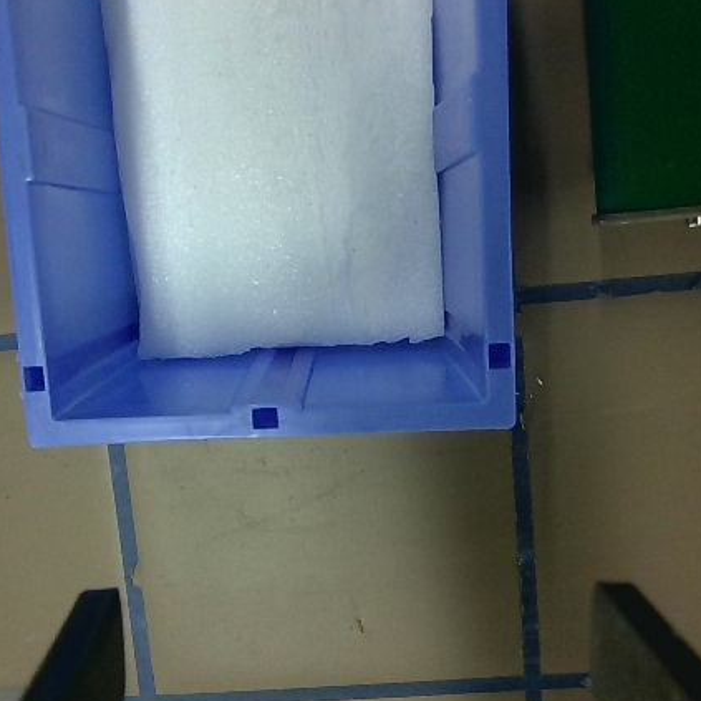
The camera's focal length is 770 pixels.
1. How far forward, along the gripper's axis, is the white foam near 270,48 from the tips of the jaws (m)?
roughly 0.255 m
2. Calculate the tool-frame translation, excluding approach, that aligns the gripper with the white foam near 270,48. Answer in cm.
left 2.5 cm, then up 17.4 cm
